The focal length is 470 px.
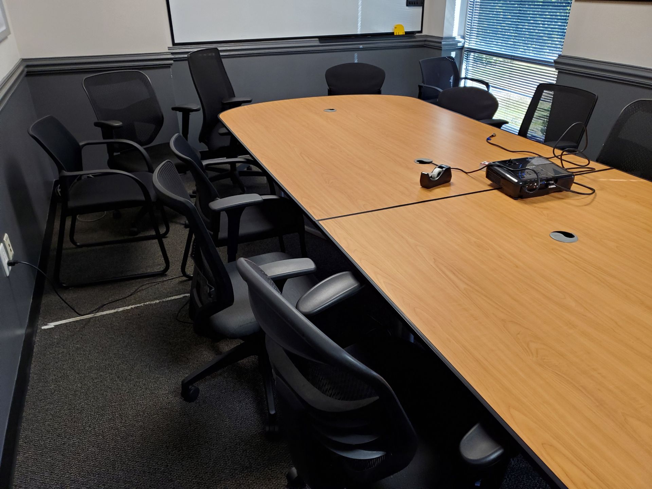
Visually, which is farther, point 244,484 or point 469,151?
point 469,151

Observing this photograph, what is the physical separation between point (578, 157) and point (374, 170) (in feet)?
3.24

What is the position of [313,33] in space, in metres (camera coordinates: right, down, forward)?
(-0.11, -1.96, 4.36)

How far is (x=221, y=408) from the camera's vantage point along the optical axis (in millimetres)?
1830

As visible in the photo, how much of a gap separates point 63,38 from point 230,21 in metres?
1.33

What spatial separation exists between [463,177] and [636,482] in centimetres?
139

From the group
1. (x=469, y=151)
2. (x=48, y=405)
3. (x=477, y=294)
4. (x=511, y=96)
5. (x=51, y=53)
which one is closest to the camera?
(x=477, y=294)

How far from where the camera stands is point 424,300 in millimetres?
1215

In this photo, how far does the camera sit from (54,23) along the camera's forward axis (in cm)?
331

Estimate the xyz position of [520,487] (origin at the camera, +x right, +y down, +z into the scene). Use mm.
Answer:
(629, 786, 1521)

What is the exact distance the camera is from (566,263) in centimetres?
136

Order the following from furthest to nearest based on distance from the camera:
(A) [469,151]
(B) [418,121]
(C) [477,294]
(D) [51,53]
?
(D) [51,53], (B) [418,121], (A) [469,151], (C) [477,294]

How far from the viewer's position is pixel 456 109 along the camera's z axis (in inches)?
129

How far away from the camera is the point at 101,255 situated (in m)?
2.87

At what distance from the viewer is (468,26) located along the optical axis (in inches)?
187

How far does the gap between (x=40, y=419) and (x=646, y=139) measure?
289cm

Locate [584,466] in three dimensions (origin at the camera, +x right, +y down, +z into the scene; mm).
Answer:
(436, 374, 792)

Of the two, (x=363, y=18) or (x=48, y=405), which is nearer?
(x=48, y=405)

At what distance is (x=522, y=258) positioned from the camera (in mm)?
1385

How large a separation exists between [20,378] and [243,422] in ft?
3.04

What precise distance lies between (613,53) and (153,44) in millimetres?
3330

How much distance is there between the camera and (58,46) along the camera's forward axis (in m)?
3.38
